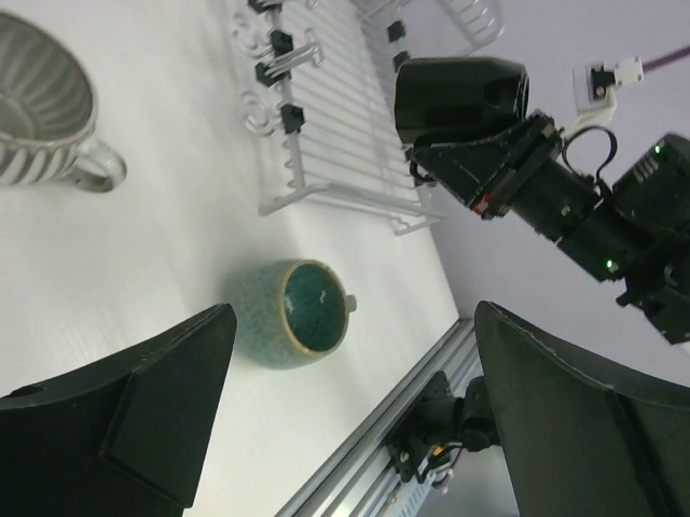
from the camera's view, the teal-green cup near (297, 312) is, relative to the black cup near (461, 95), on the left.
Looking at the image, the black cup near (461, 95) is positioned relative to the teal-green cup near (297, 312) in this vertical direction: up.
